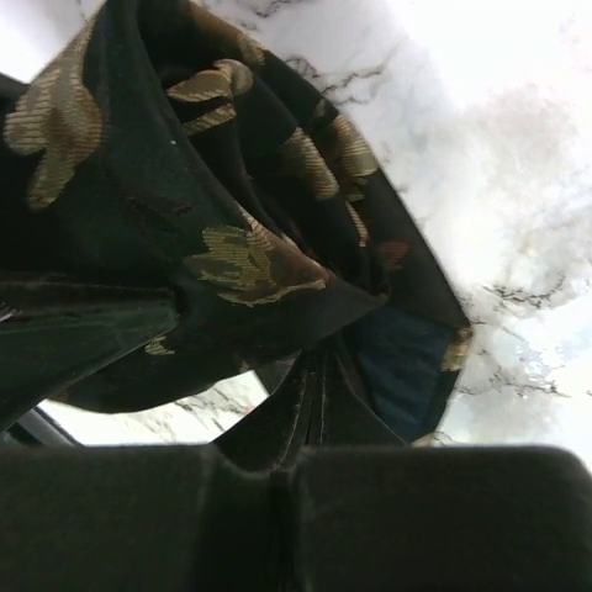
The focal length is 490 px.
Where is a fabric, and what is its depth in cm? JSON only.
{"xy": [167, 157], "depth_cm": 6.7}
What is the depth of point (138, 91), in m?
0.07
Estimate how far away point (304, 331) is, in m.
0.11
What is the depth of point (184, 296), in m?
0.09
